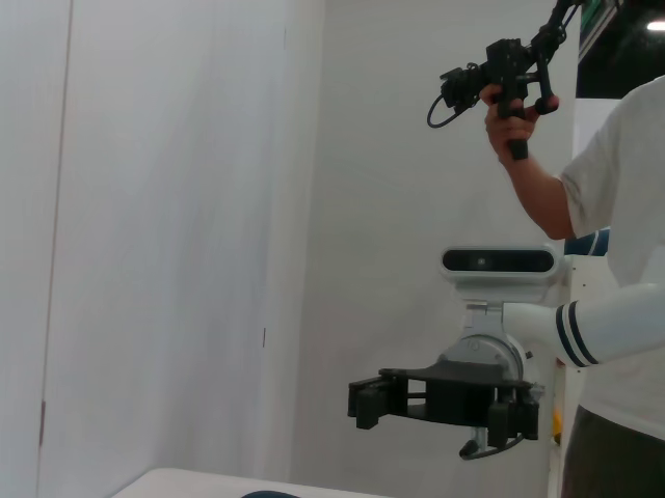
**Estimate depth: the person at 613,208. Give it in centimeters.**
The person at 613,208 sits about 103.1 centimeters away.

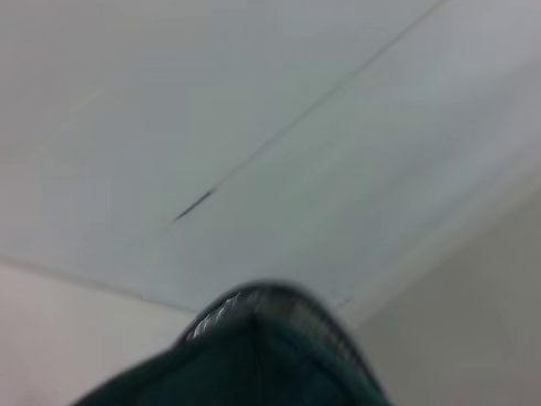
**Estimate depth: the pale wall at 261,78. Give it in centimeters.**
The pale wall at 261,78 sits about 52.5 centimeters away.

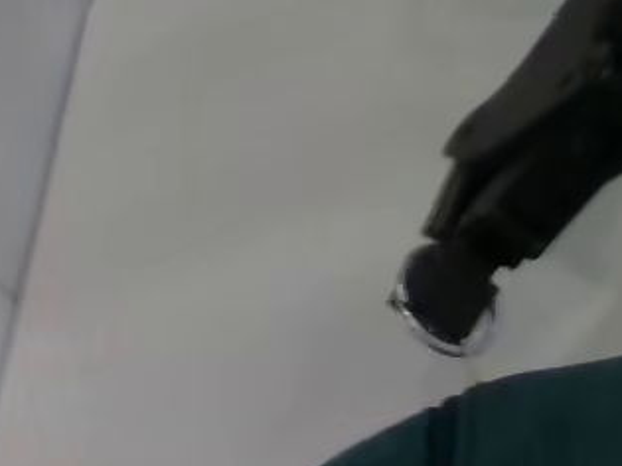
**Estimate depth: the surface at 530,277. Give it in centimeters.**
The surface at 530,277 sits about 47.0 centimeters away.

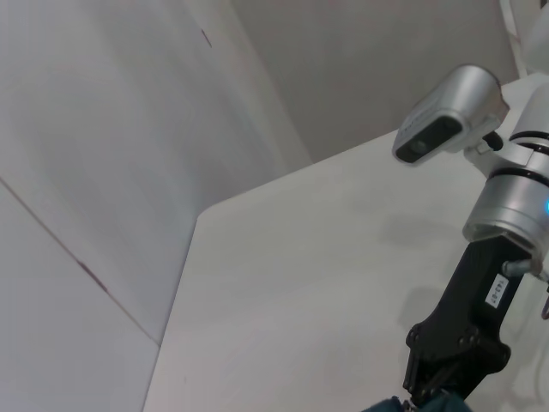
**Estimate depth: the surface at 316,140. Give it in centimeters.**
The surface at 316,140 sits about 155.2 centimeters away.

